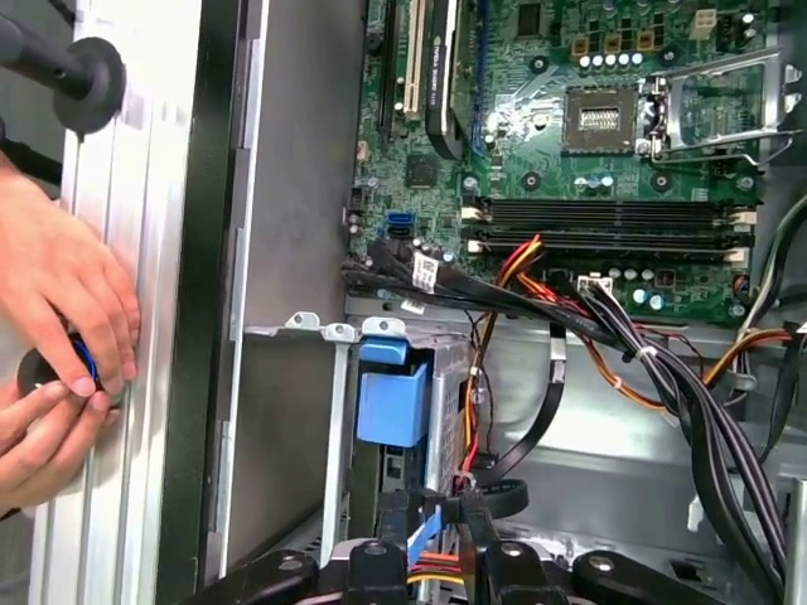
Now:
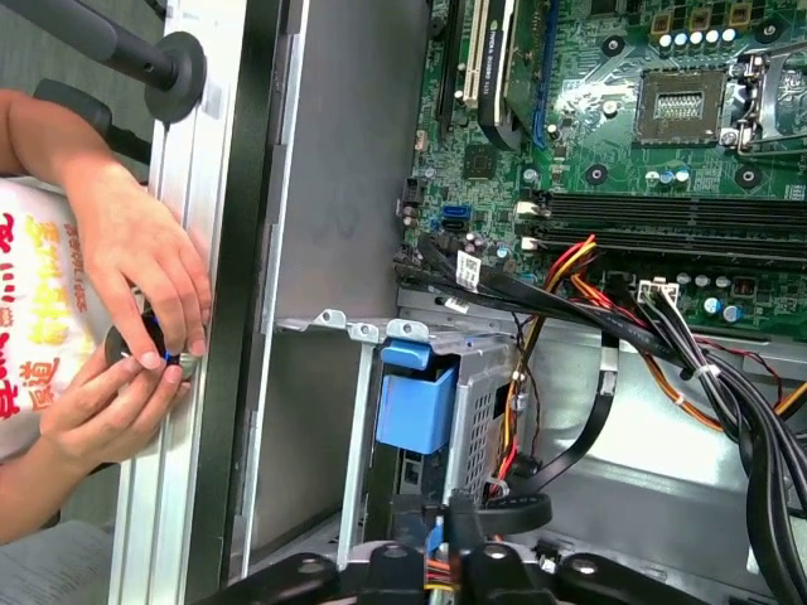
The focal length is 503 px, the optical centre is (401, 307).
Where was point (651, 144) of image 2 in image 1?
[578, 153]
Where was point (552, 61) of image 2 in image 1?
[485, 77]
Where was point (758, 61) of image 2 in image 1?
[662, 81]
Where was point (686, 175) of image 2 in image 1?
[610, 181]
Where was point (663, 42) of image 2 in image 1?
[583, 62]
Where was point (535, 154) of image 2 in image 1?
[474, 163]
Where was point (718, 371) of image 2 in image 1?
[655, 351]
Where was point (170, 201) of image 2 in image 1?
[88, 215]
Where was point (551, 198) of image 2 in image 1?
[492, 204]
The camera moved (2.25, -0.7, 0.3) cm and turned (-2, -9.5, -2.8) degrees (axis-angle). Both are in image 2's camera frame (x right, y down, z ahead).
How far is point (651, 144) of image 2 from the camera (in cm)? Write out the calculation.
Match in image 1: (578, 153)
Lens distortion: small
Corrected for the turn = (578, 153) rotated by (2, 9.5, 2.8) degrees = (690, 132)
Parallax in x = 690 - 651 = 39 px
Pixels from centre = 690 - 401 = 289 px
Depth = (focal length * move right - pixels from centre * move ahead) / parallax = (503 * 2.25 - 289 * 0.3) / 39 = (1131.75 - 86.7) / 39 = 1045.05 / 39 = 26.8 cm
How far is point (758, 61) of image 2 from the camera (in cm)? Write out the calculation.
Match in image 1: (662, 81)
Lens distortion: small
Corrected for the turn = (662, 81) rotated by (2, 9.5, 2.8) degrees = (798, 49)
Parallax in x = 798 - 758 = 40 px
Pixels from centre = 798 - 401 = 397 px
Depth = (focal length * move right - pixels from centre * move ahead) / parallax = (503 * 2.25 - 397 * 0.3) / 40 = (1131.75 - 119.1) / 40 = 1012.65 / 40 = 25.3 cm
